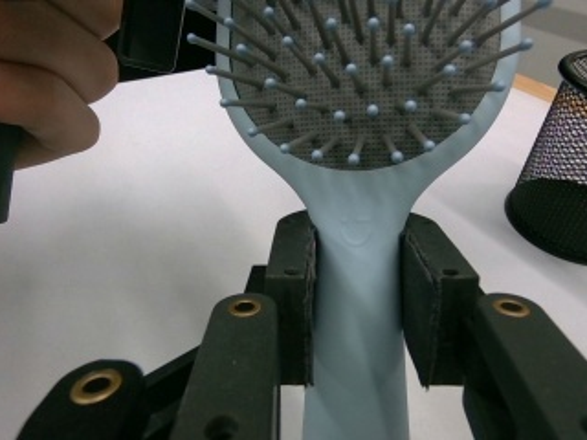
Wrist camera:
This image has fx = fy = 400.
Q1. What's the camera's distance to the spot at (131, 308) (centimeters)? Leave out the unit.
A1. 20.9

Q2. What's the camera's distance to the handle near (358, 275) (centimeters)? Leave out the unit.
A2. 8.8

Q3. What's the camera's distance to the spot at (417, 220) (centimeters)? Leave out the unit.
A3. 9.4

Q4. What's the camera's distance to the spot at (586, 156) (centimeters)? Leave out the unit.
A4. 19.8

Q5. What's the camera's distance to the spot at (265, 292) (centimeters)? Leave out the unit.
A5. 7.4

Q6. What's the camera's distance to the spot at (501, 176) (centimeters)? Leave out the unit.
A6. 29.6

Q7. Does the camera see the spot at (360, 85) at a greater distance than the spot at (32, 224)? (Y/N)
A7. N.

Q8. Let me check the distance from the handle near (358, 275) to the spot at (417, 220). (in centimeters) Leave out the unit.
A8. 2.1

